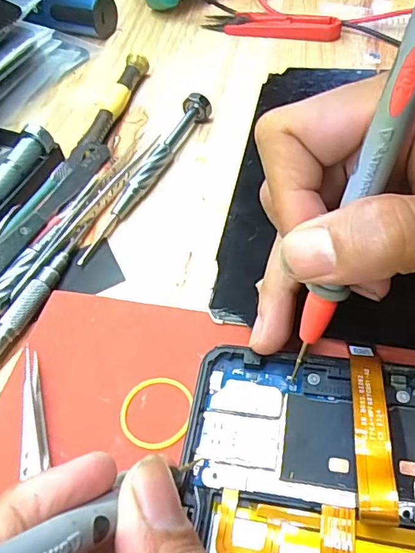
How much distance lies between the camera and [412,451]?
0.161 meters

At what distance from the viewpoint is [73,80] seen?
0.348 meters

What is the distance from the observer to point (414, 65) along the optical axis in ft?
0.393

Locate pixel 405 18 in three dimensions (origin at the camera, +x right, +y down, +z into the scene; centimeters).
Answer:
(13.9, -18.1, 33.8)

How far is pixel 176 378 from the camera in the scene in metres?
0.192

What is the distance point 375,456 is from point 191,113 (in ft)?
0.718

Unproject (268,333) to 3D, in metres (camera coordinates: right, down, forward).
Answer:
(0.023, 0.021, 0.178)

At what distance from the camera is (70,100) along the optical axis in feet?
1.090

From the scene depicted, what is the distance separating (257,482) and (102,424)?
0.062 metres

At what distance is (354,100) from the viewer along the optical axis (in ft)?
0.455

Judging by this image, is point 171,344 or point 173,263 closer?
point 171,344

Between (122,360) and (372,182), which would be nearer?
(372,182)

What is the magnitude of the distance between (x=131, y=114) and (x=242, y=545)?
0.836ft

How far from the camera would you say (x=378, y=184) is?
135 mm

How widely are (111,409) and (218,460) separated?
4.7 centimetres

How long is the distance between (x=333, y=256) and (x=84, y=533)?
91 mm

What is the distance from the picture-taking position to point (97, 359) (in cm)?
20.1

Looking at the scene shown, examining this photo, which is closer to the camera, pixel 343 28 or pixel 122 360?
pixel 122 360

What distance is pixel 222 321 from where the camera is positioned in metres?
0.203

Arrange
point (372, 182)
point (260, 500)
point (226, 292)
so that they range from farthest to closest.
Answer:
point (226, 292)
point (260, 500)
point (372, 182)

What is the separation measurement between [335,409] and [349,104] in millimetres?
102

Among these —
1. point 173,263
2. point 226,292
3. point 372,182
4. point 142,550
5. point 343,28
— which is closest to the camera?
point 142,550

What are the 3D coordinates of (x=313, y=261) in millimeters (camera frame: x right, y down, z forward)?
(30, -4, 139)
